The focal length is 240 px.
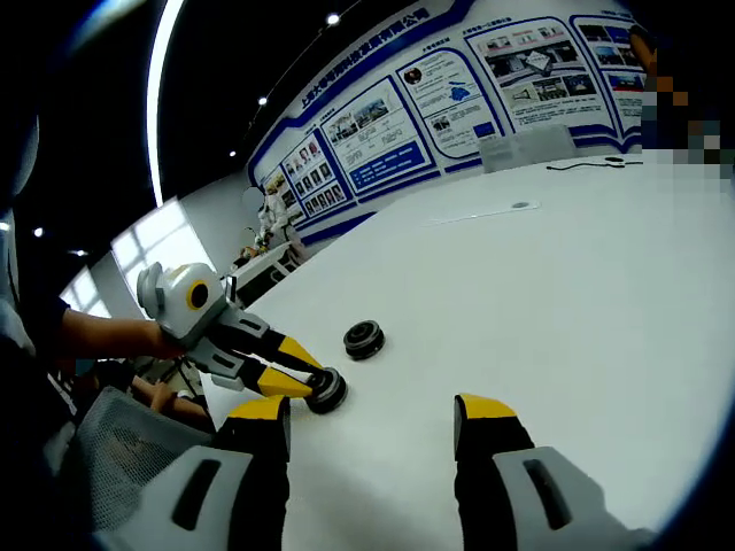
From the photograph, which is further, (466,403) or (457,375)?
(457,375)

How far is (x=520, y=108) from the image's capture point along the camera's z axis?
1.299 metres

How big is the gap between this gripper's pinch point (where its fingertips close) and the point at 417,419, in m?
0.052

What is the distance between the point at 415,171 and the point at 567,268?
2396mm

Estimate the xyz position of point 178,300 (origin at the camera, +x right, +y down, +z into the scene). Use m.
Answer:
(-0.166, 0.014, 0.160)

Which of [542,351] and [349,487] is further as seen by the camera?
[542,351]

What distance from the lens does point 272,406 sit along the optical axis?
0.085m

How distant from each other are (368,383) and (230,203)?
472.8cm

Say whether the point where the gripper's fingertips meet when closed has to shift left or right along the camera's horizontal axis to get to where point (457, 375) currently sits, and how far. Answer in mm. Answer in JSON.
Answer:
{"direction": "right", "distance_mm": 62}

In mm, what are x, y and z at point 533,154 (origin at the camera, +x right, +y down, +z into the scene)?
(668, -539, 736)

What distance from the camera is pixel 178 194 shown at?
3.053m

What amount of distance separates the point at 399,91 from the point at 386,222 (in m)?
1.910

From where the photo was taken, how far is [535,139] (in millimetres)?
694

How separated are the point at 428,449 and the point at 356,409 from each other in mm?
76

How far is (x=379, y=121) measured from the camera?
6.922ft

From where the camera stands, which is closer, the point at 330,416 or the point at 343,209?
the point at 330,416

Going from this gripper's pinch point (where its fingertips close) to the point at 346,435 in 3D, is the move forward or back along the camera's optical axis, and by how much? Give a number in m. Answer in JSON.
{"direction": "forward", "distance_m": 0.037}

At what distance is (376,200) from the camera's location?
281.8 centimetres

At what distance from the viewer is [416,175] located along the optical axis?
2.309m

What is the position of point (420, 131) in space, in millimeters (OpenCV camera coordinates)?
(466, -1465, 1965)

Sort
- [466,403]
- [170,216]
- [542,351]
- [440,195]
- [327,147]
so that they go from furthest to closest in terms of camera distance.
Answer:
[170,216] → [327,147] → [440,195] → [542,351] → [466,403]

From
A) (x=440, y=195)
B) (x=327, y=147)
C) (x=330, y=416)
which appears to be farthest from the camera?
(x=327, y=147)

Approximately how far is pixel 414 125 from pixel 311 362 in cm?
241.3

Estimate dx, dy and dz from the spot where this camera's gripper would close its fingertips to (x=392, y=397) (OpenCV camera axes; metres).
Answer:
(0.012, 0.030, 0.055)

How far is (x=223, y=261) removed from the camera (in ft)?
12.117

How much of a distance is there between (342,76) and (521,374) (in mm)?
2970

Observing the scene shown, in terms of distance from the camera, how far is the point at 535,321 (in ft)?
0.563
